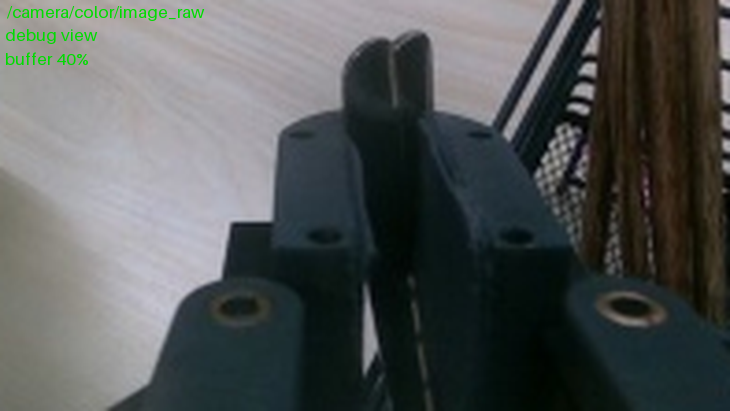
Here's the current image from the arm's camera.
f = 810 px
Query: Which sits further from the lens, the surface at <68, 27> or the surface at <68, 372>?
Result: The surface at <68, 27>
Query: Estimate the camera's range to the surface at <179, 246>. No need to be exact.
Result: 27 centimeters
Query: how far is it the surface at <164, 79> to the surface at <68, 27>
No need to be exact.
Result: 5 centimeters
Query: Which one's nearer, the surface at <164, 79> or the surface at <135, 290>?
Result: The surface at <135, 290>
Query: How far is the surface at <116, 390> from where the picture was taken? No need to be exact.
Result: 24 centimeters
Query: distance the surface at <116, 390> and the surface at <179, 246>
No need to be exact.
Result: 5 centimeters
